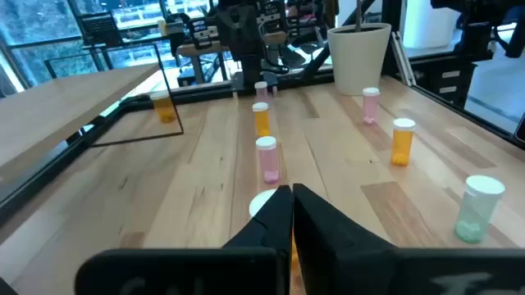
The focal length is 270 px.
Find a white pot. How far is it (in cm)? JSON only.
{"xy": [358, 48], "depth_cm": 55.9}
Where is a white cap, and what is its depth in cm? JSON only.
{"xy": [484, 185], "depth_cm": 22.3}
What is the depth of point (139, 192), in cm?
39.0
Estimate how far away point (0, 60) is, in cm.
356.2
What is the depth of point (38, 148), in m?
0.207
